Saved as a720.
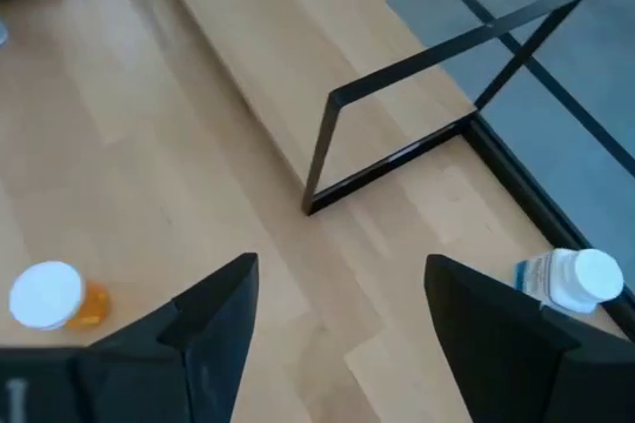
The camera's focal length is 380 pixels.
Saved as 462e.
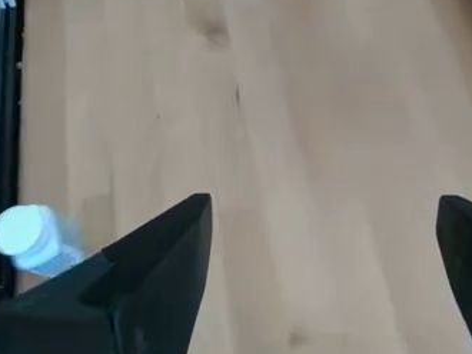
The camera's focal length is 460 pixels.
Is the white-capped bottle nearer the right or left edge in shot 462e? left
